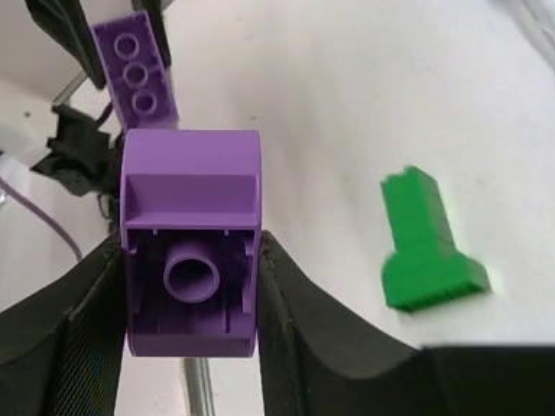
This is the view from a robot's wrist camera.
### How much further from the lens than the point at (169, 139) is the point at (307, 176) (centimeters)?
about 42.2cm

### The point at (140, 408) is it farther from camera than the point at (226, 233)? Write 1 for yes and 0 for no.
1

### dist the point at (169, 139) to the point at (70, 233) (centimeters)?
about 76.7cm

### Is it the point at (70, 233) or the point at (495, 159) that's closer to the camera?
the point at (495, 159)

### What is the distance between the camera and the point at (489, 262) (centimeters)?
about 41.2cm

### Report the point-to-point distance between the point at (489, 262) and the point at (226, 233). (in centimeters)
about 32.3cm

